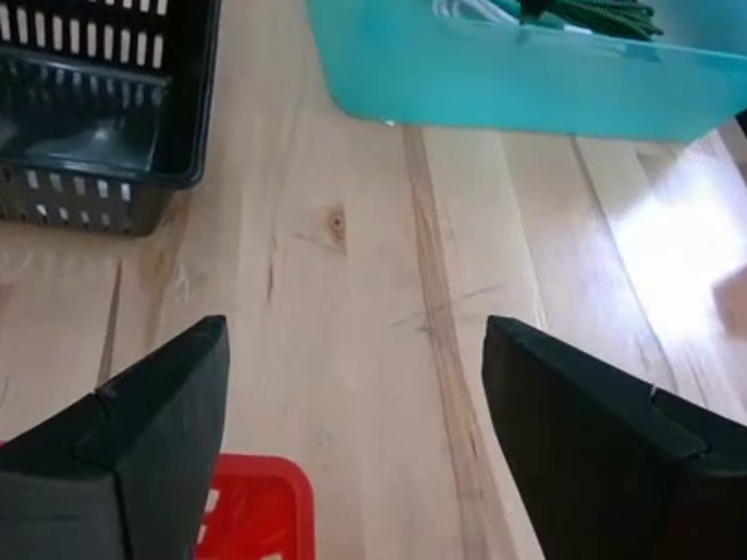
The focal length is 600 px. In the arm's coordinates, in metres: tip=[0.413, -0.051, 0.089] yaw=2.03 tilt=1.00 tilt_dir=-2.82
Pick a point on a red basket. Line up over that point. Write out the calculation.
Red basket: at (260, 513)
Spot straight below the gripper: (272, 486)
Offset right in the picture: about -0.009 m
Offset up in the picture: about -0.017 m
Picture right, in the arm's axes = (cos(yaw), sin(yaw)) = (cos(2.03), sin(2.03)) = (-0.443, 0.896)
Picture up, in the arm's axes = (-sin(yaw), cos(yaw)) = (-0.896, -0.443)
Move = offset right * picture right + offset up * picture up = -0.009 * (-0.443, 0.896) + (-0.017) * (-0.896, -0.443) = (0.019, -0.001) m
Target = tip + move = (0.413, -0.051) + (0.019, -0.001) = (0.432, -0.052) m
Distance to move = sqrt(0.019^2 + (-0.001)^2) = 0.019 m
Lined up before the move (within 0.02 m)? 0.019 < 0.02, so yes
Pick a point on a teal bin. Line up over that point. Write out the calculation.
Teal bin: at (418, 67)
Spot straight below the gripper: (272, 486)
Offset right in the picture: about 0.052 m
Offset up in the picture: about 0.174 m
Picture right, in the arm's axes = (cos(yaw), sin(yaw)) = (cos(2.03), sin(2.03)) = (-0.443, 0.896)
Picture up, in the arm's axes = (-sin(yaw), cos(yaw)) = (-0.896, -0.443)
Move = offset right * picture right + offset up * picture up = 0.052 * (-0.443, 0.896) + 0.174 * (-0.896, -0.443) = (-0.179, -0.030) m
Target = tip + move = (0.413, -0.051) + (-0.179, -0.030) = (0.234, -0.081) m
Distance to move = sqrt((-0.179)^2 + (-0.030)^2) = 0.181 m
Lined up before the move (within 0.02 m)? 0.181 >= 0.02, so no
